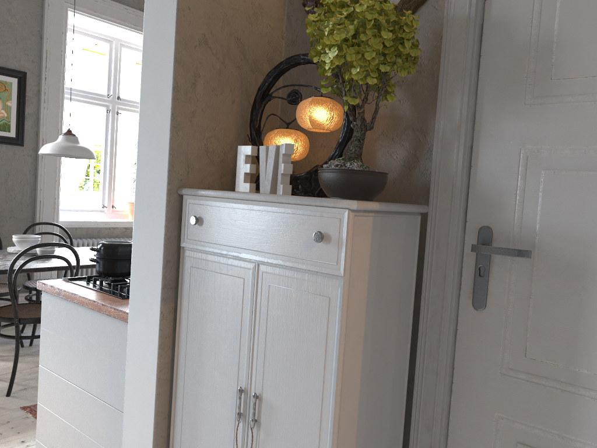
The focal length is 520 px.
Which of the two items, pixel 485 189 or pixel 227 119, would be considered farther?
pixel 227 119

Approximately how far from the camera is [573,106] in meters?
1.26

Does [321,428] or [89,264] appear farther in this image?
[89,264]

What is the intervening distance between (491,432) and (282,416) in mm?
562

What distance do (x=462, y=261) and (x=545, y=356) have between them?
0.32 m

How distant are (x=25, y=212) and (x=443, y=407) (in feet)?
13.7

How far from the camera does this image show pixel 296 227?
1.28 meters

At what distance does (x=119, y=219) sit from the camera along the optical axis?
5.50 m

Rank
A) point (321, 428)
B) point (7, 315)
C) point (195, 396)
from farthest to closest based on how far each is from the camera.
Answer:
point (7, 315) → point (195, 396) → point (321, 428)

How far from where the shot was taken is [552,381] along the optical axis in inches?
50.8

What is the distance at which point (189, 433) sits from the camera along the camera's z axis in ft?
5.10

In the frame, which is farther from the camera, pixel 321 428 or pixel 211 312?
pixel 211 312

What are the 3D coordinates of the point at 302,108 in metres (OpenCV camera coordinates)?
(-0.06, -0.34, 1.54)

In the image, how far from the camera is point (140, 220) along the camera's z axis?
5.39 ft

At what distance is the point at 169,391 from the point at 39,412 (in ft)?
3.16

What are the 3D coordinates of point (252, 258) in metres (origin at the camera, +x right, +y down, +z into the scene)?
(-0.18, 0.09, 1.38)

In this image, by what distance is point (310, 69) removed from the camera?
1803 mm

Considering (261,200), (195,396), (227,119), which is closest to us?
(261,200)

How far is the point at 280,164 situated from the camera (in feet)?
4.67

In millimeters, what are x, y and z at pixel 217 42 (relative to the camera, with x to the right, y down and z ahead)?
(-330, -579, 1645)

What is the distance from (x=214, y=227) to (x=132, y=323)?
0.48m

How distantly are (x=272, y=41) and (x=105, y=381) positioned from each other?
4.48 ft

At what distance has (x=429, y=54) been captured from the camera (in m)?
1.52
